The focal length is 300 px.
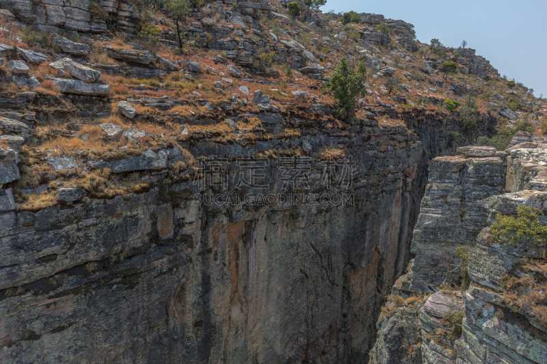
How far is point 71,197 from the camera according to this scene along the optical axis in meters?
10.8

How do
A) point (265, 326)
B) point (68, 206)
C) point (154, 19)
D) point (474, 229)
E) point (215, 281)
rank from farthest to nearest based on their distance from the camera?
point (154, 19)
point (265, 326)
point (215, 281)
point (474, 229)
point (68, 206)

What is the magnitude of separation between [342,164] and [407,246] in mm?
14554

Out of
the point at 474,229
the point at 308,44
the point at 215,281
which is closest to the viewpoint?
the point at 474,229

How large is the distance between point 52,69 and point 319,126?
16170 millimetres

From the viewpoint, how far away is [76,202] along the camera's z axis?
35.8 ft

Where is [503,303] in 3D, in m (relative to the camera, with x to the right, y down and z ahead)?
(6.47, 3.42, 8.34)

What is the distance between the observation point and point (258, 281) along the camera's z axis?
58.4 feet

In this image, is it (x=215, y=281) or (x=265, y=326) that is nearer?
(x=215, y=281)

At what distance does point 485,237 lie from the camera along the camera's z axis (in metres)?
9.27

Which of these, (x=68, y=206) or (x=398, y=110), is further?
(x=398, y=110)

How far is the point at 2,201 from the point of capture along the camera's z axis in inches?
378

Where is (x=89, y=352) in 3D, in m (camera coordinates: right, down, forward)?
(-7.24, 6.71, 11.69)

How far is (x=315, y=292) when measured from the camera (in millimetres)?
21594

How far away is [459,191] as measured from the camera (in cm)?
1362

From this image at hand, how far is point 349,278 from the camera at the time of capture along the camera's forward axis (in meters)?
24.6

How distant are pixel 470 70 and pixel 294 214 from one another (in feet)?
215

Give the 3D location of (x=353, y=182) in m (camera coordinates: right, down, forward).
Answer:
(6.44, 0.05, 23.75)

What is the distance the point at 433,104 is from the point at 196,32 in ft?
108

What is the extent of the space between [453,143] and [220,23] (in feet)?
112

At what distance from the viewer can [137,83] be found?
18.0 meters

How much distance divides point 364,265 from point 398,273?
7.10 metres

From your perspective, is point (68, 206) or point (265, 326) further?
point (265, 326)
